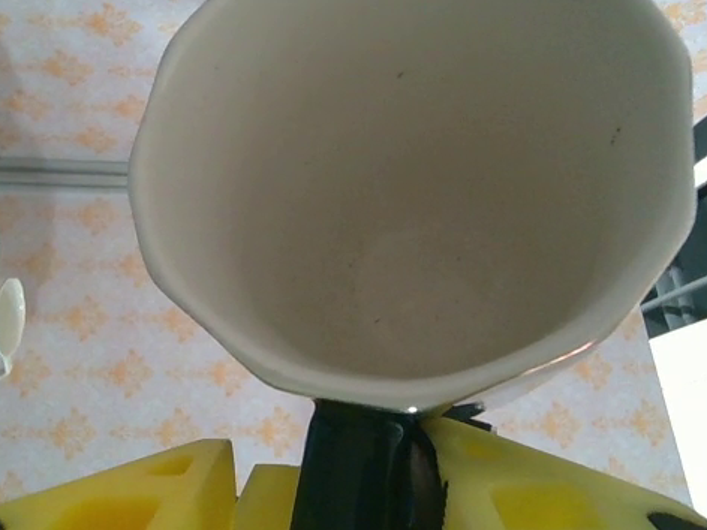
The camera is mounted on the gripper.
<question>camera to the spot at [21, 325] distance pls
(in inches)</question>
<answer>24.6 inches</answer>
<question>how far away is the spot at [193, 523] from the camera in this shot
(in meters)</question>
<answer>0.069 meters</answer>
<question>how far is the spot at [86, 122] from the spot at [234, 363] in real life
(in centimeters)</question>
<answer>35.6 centimeters</answer>
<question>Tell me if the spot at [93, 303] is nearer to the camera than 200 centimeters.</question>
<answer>yes</answer>
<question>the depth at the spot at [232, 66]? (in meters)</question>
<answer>0.108 meters</answer>
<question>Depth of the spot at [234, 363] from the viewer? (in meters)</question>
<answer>0.757 meters</answer>
